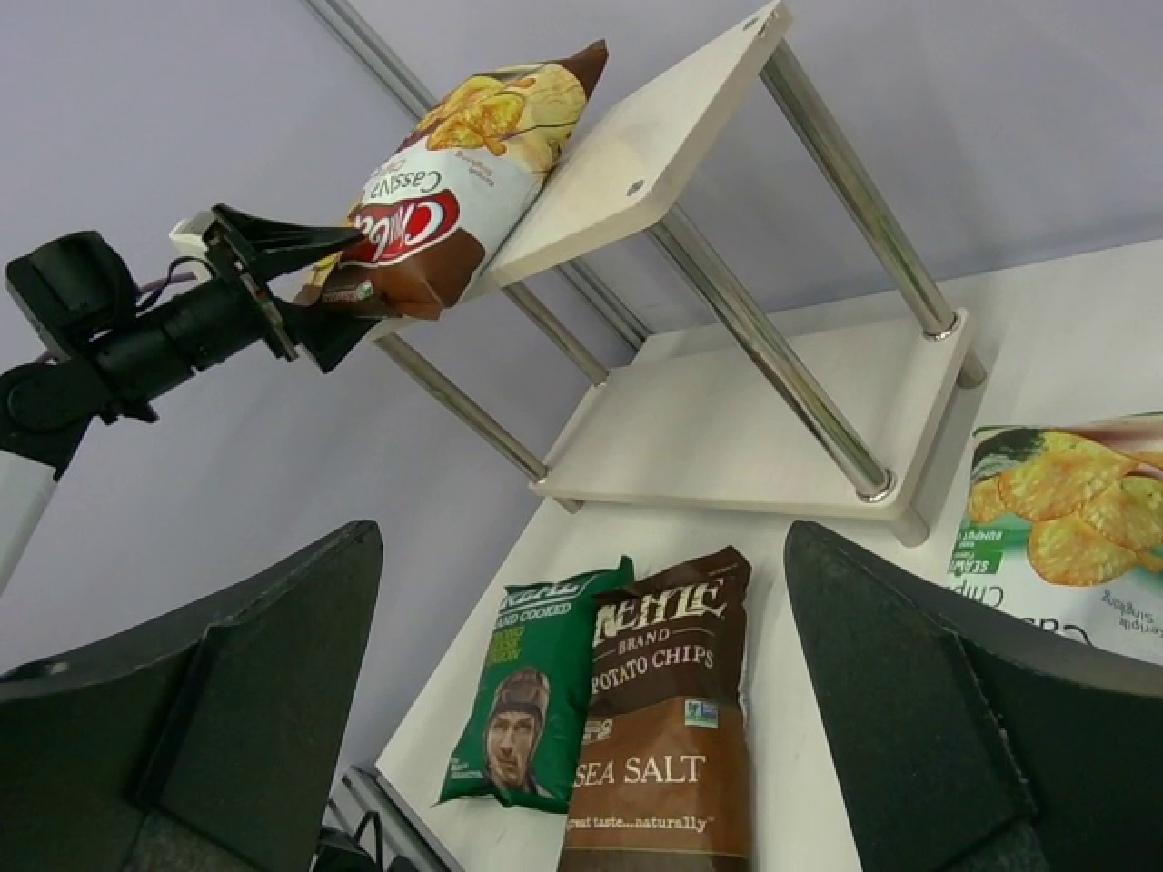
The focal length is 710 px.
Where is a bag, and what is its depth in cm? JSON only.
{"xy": [515, 754], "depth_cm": 61.5}
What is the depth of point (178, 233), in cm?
57.1
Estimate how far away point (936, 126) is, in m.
0.602
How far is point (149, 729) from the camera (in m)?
0.072
